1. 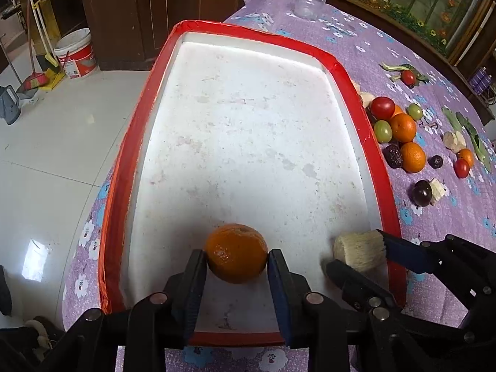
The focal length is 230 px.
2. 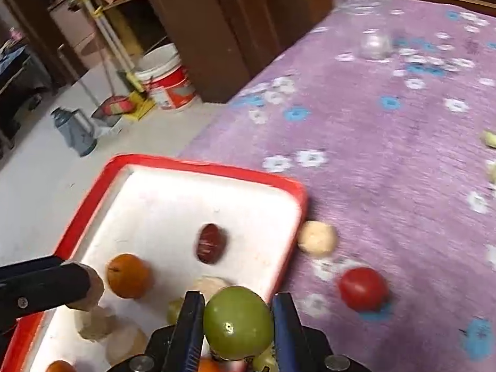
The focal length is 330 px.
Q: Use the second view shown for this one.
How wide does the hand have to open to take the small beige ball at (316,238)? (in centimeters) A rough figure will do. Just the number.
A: 3
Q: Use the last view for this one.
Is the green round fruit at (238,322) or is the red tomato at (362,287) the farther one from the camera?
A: red tomato
